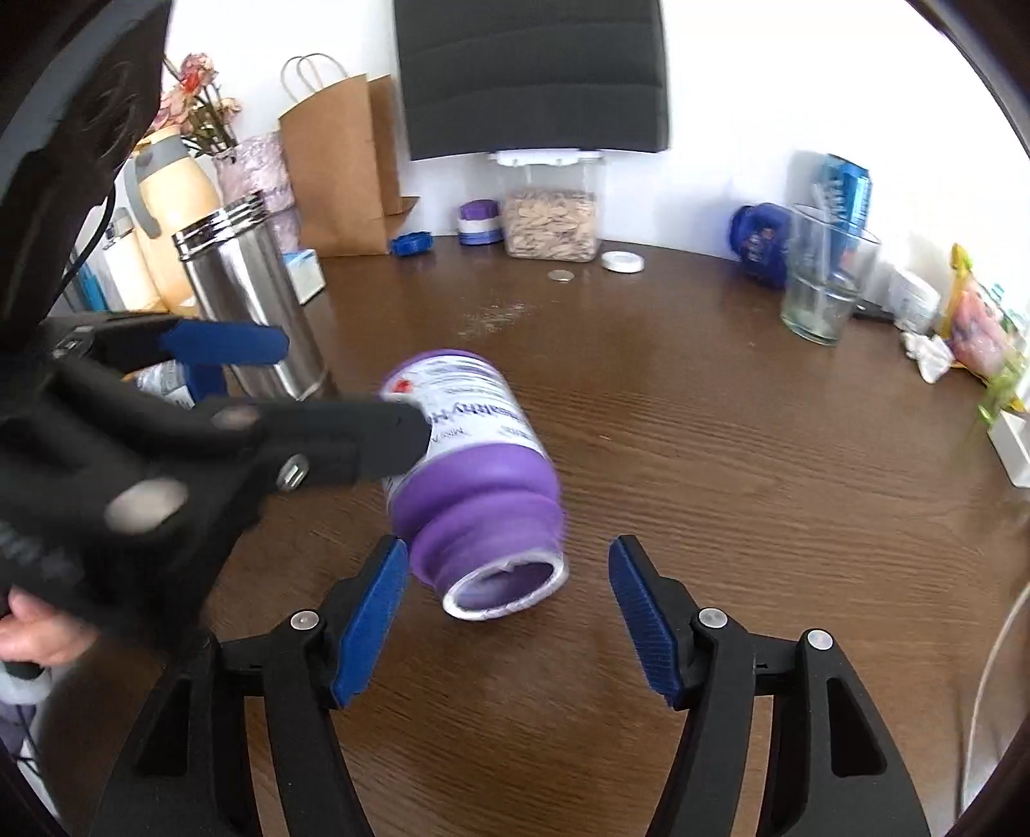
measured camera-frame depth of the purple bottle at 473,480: 11.8 cm
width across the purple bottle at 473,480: 5.7 cm
